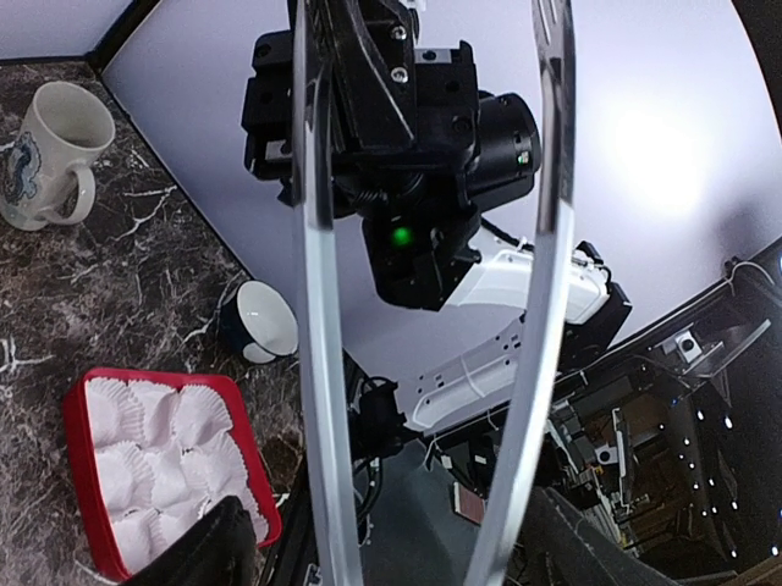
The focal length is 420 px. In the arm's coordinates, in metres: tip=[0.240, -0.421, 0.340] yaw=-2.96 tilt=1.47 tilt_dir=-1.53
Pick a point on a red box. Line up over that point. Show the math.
Red box: at (106, 558)
Where the gripper would land: (52, 577)
Error right in the image ≈ 0.027 m
Error up in the image ≈ 0.032 m
Image right, in the arm's axes = (cos(yaw), sin(yaw)) = (cos(-2.96), sin(-2.96)) = (-0.984, -0.181)
Image up, in the arm's axes = (-sin(yaw), cos(yaw)) = (0.181, -0.984)
Move = error right × image right + error up × image up = 0.027 × (-0.984, -0.181) + 0.032 × (0.181, -0.984) = (-0.021, -0.036) m
Goal = tip + move = (0.240, -0.421) + (-0.021, -0.036) = (0.219, -0.457) m
Distance to move = √((-0.021)² + (-0.036)²) = 0.042 m
Lined up to begin with (within 0.02 m)? 0.042 ≥ 0.02, so no
